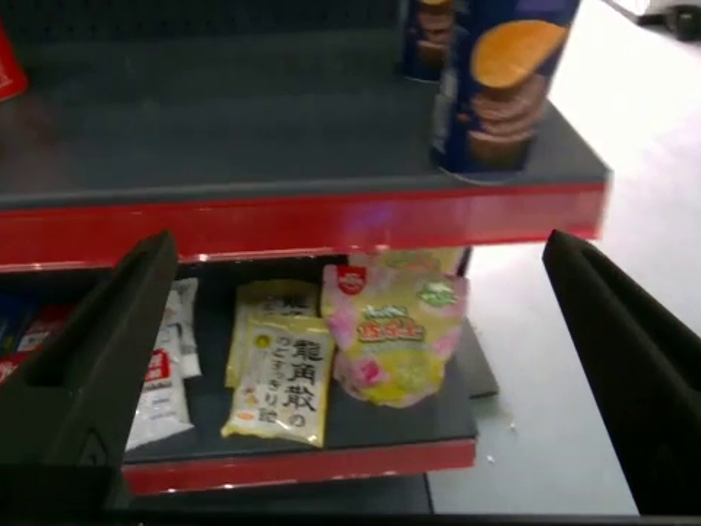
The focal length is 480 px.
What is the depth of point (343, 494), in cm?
98.5
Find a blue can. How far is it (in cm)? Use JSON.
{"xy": [508, 34], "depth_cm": 24.6}
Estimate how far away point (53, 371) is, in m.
0.082
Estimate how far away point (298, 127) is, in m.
0.368
